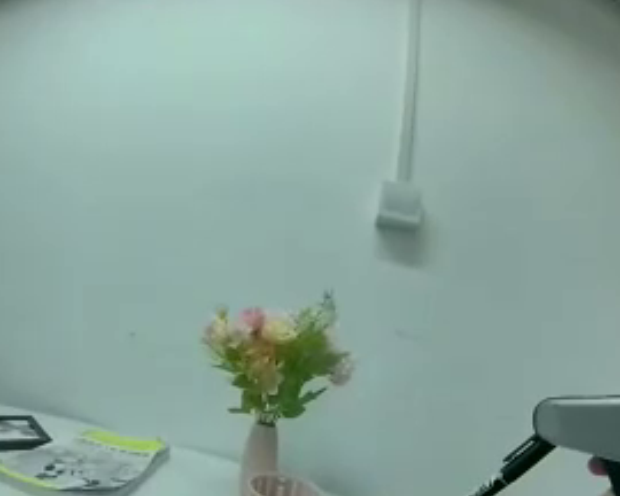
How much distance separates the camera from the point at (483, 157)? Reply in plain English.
Somewhere near 829 millimeters.

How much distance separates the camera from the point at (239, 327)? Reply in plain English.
Somewhere near 431 millimeters.

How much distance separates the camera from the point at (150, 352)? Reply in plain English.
Somewhere near 695 millimeters.

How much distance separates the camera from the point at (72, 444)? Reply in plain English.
Somewhere near 482 millimeters.

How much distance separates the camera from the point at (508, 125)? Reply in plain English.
Somewhere near 862 millimeters.

